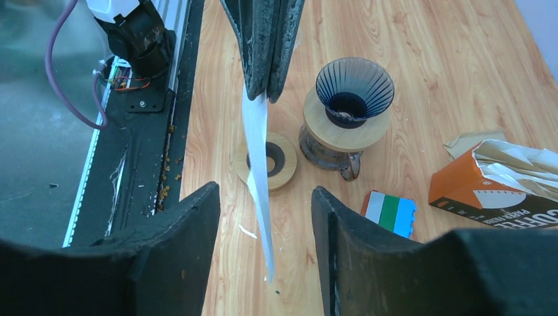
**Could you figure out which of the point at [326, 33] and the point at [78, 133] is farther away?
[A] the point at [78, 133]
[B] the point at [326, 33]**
B

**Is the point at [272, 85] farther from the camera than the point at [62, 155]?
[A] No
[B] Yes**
A

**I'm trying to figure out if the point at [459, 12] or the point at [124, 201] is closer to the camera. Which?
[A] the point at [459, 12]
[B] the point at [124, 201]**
B

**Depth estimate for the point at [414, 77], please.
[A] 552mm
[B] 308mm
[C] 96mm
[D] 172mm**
A

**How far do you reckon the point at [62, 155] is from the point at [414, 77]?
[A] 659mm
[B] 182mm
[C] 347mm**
A

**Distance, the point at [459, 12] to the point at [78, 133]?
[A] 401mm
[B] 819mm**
B

